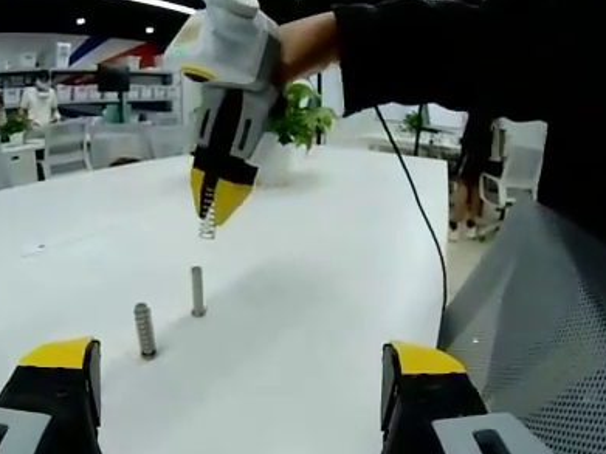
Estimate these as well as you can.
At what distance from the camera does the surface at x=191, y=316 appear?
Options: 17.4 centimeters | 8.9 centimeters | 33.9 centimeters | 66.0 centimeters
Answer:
33.9 centimeters
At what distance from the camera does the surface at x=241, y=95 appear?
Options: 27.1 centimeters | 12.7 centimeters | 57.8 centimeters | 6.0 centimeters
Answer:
27.1 centimeters
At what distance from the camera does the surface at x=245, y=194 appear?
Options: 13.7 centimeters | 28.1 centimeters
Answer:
28.1 centimeters
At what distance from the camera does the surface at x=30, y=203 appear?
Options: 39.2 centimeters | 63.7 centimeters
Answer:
63.7 centimeters
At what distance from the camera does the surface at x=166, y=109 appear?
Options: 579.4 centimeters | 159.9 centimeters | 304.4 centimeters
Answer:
579.4 centimeters
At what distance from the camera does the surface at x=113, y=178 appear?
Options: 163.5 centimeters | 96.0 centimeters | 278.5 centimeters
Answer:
96.0 centimeters
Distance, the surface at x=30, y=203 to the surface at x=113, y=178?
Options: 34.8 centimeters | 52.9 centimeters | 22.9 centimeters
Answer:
34.8 centimeters
